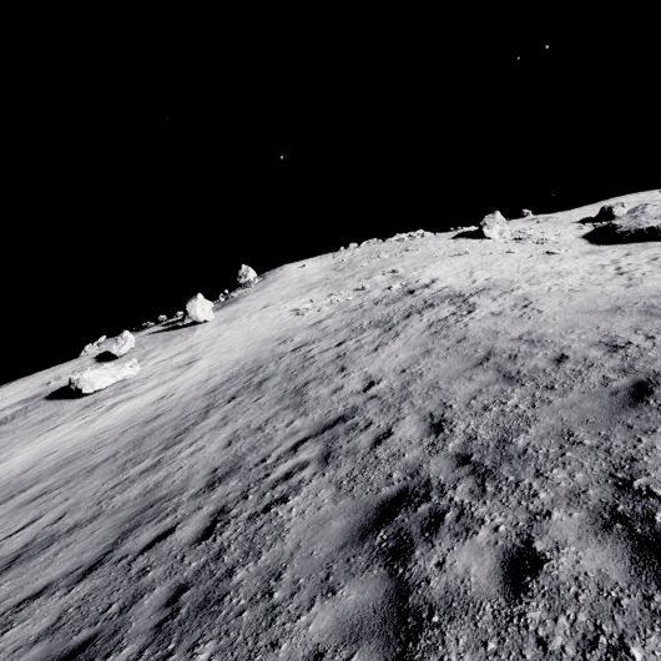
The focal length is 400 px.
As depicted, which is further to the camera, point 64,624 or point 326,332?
point 326,332

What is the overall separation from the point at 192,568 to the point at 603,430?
5.80 metres

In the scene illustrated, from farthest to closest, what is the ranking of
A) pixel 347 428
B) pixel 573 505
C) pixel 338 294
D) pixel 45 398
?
1. pixel 338 294
2. pixel 45 398
3. pixel 347 428
4. pixel 573 505

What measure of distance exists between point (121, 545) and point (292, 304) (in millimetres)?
26883

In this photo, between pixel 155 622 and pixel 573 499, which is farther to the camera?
pixel 155 622

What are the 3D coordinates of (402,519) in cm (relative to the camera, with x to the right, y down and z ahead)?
(87, 227, 495)

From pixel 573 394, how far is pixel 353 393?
555cm

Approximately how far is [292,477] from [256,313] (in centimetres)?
2670

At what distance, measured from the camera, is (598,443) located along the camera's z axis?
4.96 metres

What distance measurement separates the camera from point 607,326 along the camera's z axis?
936 cm

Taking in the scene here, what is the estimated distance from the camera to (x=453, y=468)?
5.70 m

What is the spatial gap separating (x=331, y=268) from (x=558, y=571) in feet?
163

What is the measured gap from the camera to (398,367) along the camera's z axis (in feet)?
38.6

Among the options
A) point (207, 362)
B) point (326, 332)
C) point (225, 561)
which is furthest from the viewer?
point (207, 362)

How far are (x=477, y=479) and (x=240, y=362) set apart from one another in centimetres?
1675

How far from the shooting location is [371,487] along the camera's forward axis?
6.07m

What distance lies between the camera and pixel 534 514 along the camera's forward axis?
163 inches

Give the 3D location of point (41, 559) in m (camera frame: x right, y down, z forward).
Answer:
(-5.48, 4.33, 8.02)

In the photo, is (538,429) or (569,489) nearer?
(569,489)

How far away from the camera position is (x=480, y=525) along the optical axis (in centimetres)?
430

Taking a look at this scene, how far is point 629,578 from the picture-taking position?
3.08 m

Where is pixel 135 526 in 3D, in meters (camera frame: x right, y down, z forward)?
(-3.68, 3.70, 7.89)

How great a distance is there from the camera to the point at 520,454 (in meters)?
5.38
